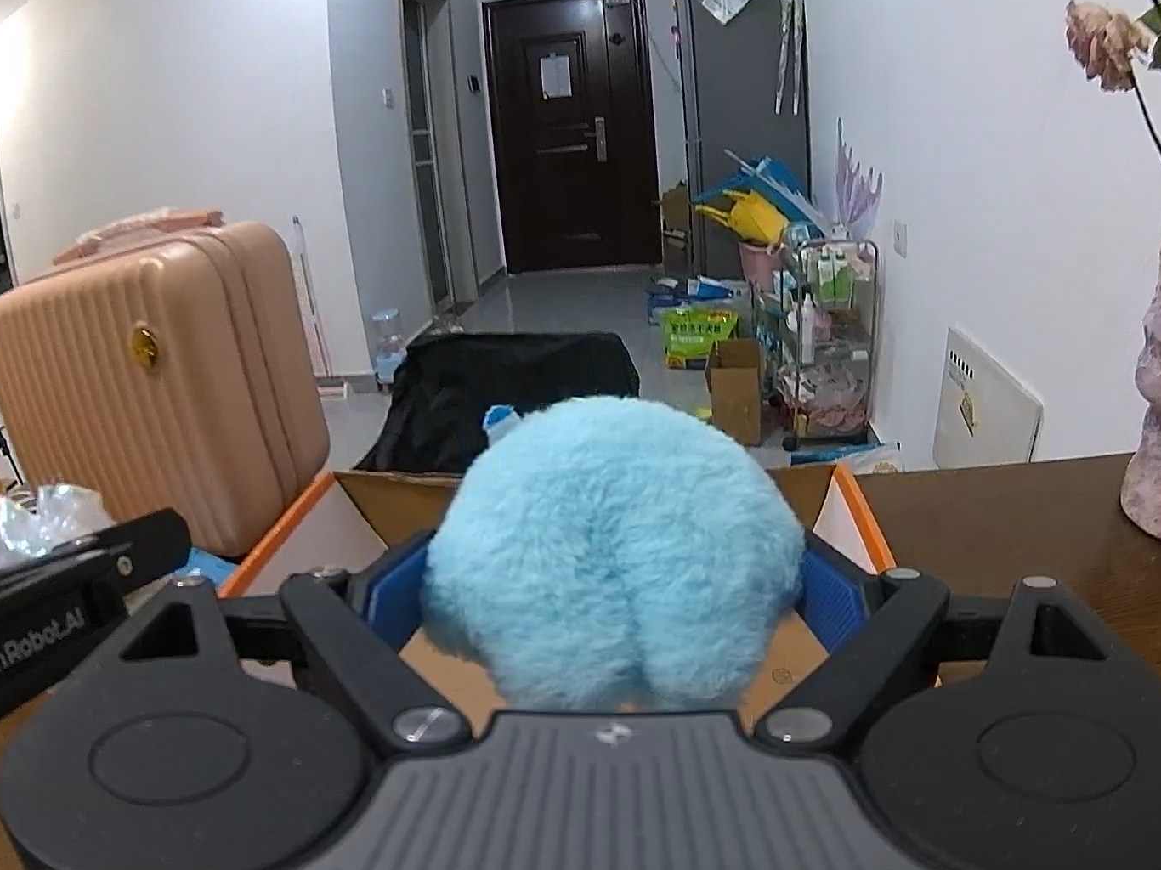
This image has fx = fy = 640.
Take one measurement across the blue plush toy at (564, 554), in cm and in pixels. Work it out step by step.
Real span ≈ 7.9 cm
Opposite edges: (428, 554), (801, 554)
Span in pixels = 801 − 428 = 373 px
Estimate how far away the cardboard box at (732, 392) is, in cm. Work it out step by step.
Real span ≈ 17.0 cm
Opposite edges: (709, 392), (761, 392)
Span in pixels = 761 − 709 = 52 px
Depth = focal length × real span / span in pixels = 640 × 17.0 / 52 = 209.2 cm
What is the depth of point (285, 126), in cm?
228.1
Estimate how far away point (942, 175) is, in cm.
124.7
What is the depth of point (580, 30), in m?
3.967
